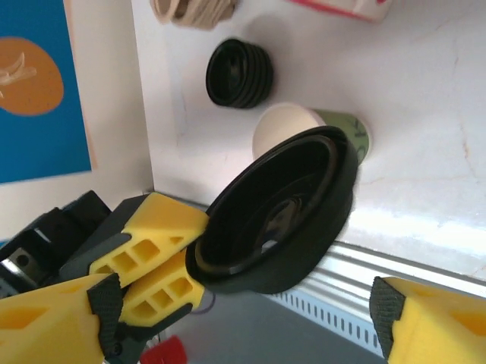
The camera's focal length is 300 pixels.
Is the gripper pointing at the cup located at [285, 119] tightly enough, meaning within 2 cm? (yes/no)
No
What lateral correction lines the TCP up with the black lid located at [279, 216]? Tell me briefly.
1.6 cm right to line up with the black lid located at [279, 216].
What is the depth gap between the gripper fingertips and the black lid located at [279, 216], along the approach direction only? Tell me briefly.
5.1 cm more.
